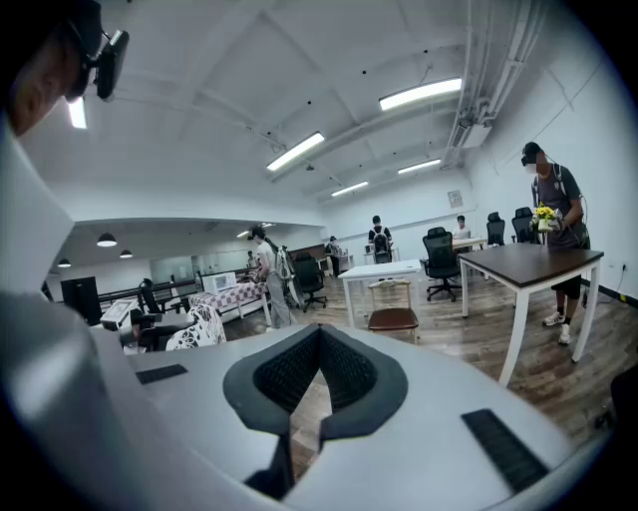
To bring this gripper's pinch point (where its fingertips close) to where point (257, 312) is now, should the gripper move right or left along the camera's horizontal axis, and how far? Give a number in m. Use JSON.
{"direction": "left", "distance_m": 1.388}

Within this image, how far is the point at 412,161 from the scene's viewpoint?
3.68m

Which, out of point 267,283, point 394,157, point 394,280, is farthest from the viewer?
point 394,157

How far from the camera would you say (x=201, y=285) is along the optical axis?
206.6cm

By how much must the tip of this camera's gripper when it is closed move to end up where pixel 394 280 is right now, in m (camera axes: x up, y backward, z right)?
(-0.235, -1.237, 0.714)

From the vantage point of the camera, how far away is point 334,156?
3.66m

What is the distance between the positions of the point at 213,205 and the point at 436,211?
6458 millimetres

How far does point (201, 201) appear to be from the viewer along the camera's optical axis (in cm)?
262.2

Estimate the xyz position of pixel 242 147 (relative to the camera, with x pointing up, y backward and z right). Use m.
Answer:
(2.289, -2.738, -1.712)

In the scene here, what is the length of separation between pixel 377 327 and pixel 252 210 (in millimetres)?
3802

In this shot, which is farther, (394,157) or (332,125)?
(394,157)

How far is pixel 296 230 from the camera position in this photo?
6.86 m

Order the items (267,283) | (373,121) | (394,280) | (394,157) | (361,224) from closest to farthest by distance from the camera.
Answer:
(394,280)
(267,283)
(373,121)
(394,157)
(361,224)

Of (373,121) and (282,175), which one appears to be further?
(282,175)

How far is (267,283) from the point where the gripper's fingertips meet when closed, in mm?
2055

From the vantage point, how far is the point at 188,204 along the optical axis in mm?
2392

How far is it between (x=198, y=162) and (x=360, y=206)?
17.635 feet

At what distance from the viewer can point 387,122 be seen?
239.2 centimetres

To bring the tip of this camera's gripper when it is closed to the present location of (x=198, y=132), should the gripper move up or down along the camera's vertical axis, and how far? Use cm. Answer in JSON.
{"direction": "up", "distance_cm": 229.4}

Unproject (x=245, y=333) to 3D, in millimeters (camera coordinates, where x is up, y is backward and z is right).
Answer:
(-1355, -2135, -1215)

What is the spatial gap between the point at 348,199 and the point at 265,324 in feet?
17.66

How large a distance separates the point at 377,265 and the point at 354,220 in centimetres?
432.7

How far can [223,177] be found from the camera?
3.04 metres

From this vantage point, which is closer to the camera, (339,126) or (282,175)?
(339,126)

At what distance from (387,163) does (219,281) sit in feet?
16.60

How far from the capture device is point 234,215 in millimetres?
3243

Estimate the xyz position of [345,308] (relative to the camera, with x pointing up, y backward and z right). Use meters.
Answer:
(-1.049, -2.601, 0.454)
